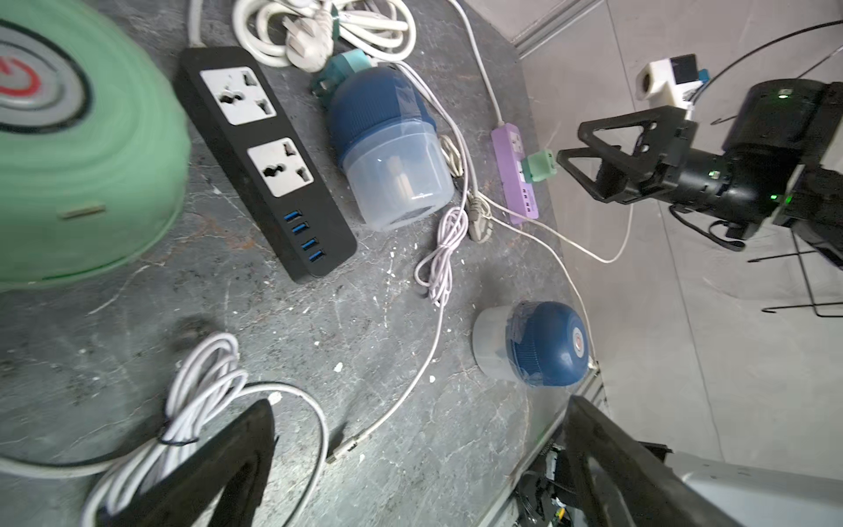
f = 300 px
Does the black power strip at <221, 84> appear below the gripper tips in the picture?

No.

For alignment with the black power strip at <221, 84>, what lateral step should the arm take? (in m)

Left by 0.128 meters.

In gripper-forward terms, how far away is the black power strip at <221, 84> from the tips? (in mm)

152 millimeters.

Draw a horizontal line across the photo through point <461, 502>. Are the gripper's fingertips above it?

Yes.

